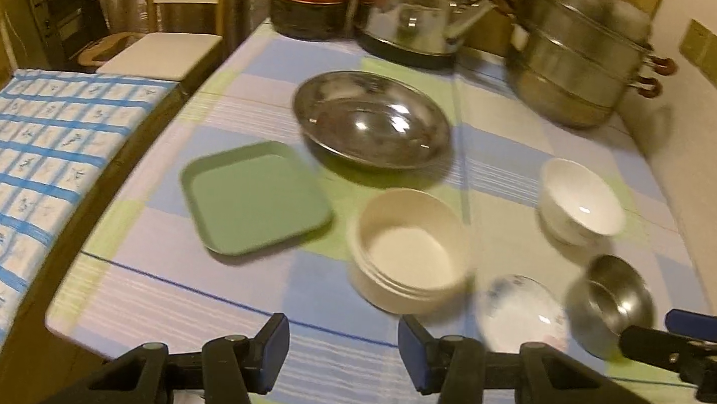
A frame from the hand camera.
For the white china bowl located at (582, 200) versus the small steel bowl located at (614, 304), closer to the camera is the small steel bowl.
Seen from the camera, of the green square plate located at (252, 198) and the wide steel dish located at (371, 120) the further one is the wide steel dish.
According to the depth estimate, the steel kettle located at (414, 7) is 22.5 inches from the camera.
